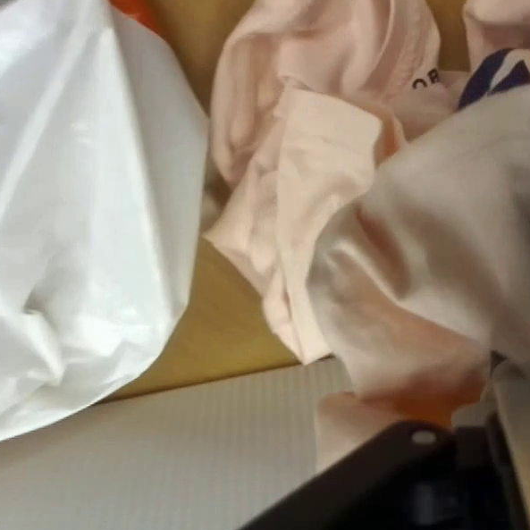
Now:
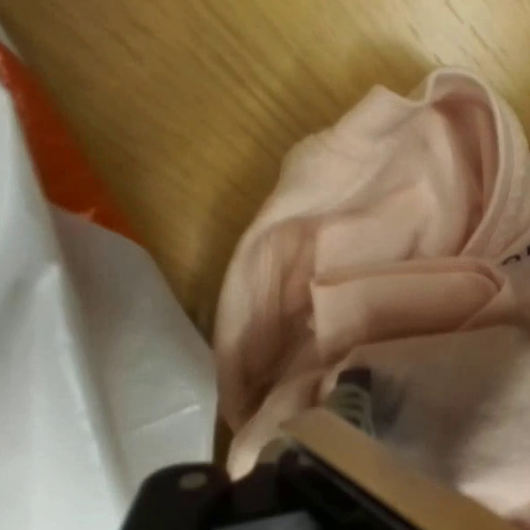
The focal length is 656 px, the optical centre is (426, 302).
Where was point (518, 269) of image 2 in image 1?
[421, 93]
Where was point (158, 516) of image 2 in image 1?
on the gripper
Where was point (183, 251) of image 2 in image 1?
[193, 49]
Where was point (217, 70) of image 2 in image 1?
out of view
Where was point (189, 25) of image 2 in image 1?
out of view
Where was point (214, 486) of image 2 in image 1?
on the gripper
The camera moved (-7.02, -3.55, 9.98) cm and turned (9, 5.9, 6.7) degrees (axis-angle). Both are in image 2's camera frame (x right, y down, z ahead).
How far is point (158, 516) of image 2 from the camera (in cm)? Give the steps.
Same point in image 1: it moves with the camera, so can't triangulate
Depth ≈ 9.3 cm
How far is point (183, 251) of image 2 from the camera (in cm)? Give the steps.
Same point in image 1: (193, 49)
Lens distortion: small
With the camera's turn undone = (193, 49) rotated by (-9, -5.9, -6.7) degrees = (104, 185)
Disparity in x = 104 - 183 = -79 px
Pixels from centre = 104 - 426 = -322 px
Depth = (focal length * move right - pixels from centre * move ahead) / disparity = (656 * (-7.02) - (-322) * 9.98) / (-79) = (-4605.12 - (-3213.56)) / (-79) = -1391.56 / (-79) = 17.6 cm
